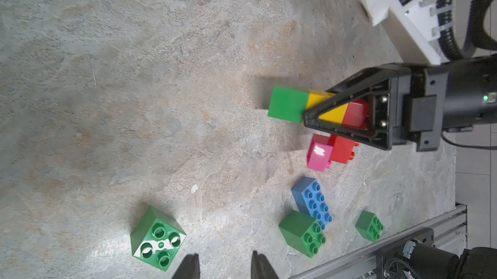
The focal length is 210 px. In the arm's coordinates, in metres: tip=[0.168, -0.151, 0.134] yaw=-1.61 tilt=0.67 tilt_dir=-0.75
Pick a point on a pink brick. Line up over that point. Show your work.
Pink brick: at (319, 154)
Spot straight below the gripper: (167, 201)
Error right in the image ≈ 0.153 m
Error up in the image ≈ 0.042 m
Image right, in the arm's axes = (cos(yaw), sin(yaw)) = (cos(-1.61), sin(-1.61)) = (-0.039, -0.999)
Image up, in the arm's axes = (-sin(yaw), cos(yaw)) = (0.999, -0.039)
Move = error right · image right + error up · image up = 0.153 · (-0.039, -0.999) + 0.042 · (0.999, -0.039) = (0.036, -0.154) m
Goal = tip + move = (0.168, -0.151) + (0.036, -0.154) = (0.204, -0.305) m
Length of the move = √(0.036² + (-0.154)²) = 0.158 m
Lined up before the move (within 0.02 m)? 0.158 ≥ 0.02, so no
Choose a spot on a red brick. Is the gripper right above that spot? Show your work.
Red brick: at (344, 147)
Spot straight below the gripper: (167, 201)
Error right in the image ≈ 0.170 m
Error up in the image ≈ 0.049 m
Image right, in the arm's axes = (cos(yaw), sin(yaw)) = (cos(-1.61), sin(-1.61)) = (-0.039, -0.999)
Image up, in the arm's axes = (-sin(yaw), cos(yaw)) = (0.999, -0.039)
Move = error right · image right + error up · image up = 0.170 · (-0.039, -0.999) + 0.049 · (0.999, -0.039) = (0.042, -0.172) m
Goal = tip + move = (0.168, -0.151) + (0.042, -0.172) = (0.210, -0.323) m
Length of the move = √(0.042² + (-0.172)²) = 0.177 m
Lined up (within 0.02 m)? 0.177 ≥ 0.02, so no
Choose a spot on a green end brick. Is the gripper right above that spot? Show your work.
Green end brick: at (288, 104)
Spot straight below the gripper: (167, 201)
Error right in the image ≈ 0.119 m
Error up in the image ≈ 0.093 m
Image right, in the arm's axes = (cos(yaw), sin(yaw)) = (cos(-1.61), sin(-1.61)) = (-0.039, -0.999)
Image up, in the arm's axes = (-sin(yaw), cos(yaw)) = (0.999, -0.039)
Move = error right · image right + error up · image up = 0.119 · (-0.039, -0.999) + 0.093 · (0.999, -0.039) = (0.088, -0.123) m
Goal = tip + move = (0.168, -0.151) + (0.088, -0.123) = (0.256, -0.274) m
Length of the move = √(0.088² + (-0.123)²) = 0.151 m
Lined up (within 0.02 m)? 0.151 ≥ 0.02, so no
